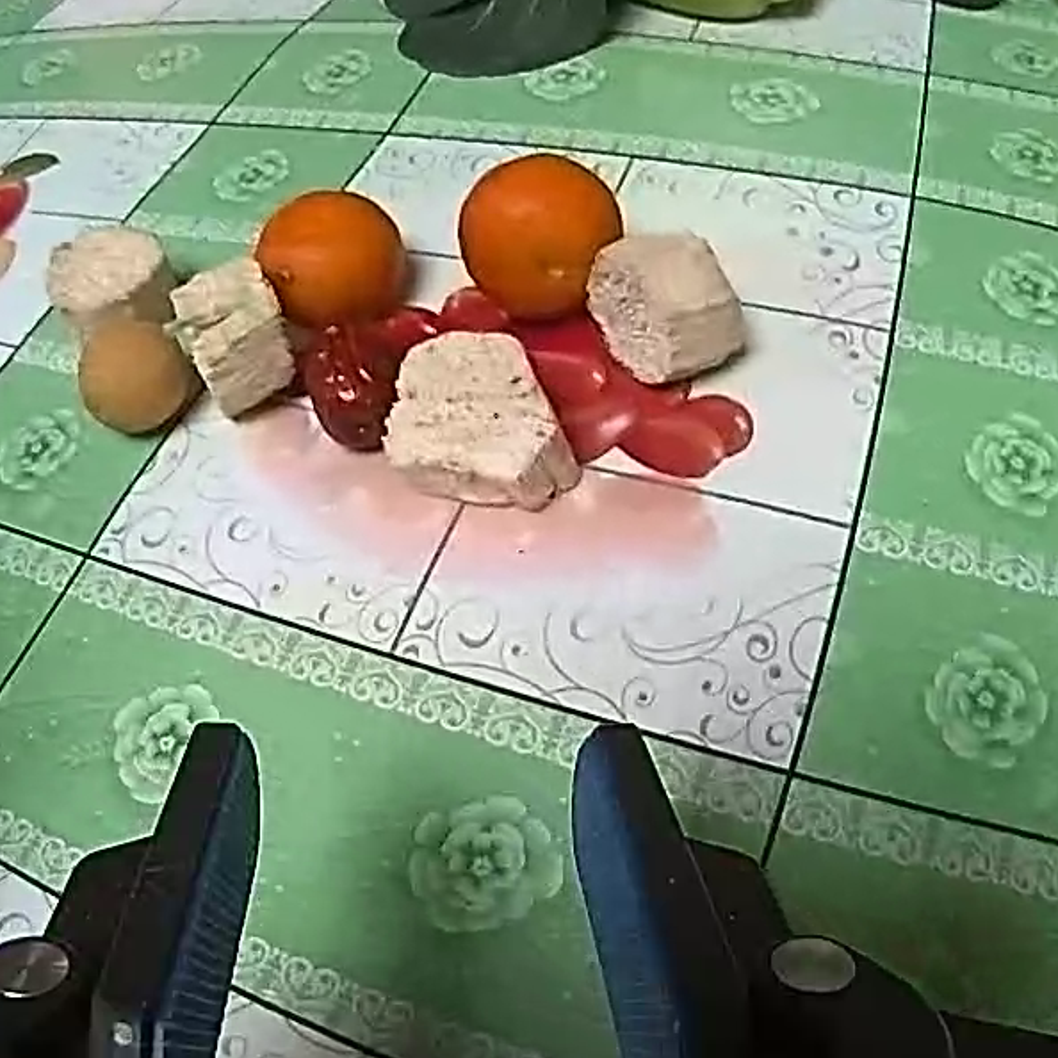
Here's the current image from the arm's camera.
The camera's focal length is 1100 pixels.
**Question:** Does hugging the right side of the frame give more or less clearance from the tan round fruit seen at <136, 378> than hugging the left side?
**Answer:** more

**Question:** Would a small pan to the right move the tan round fruit seen at <136, 378> closer to the edge of the picture?
**Answer:** yes

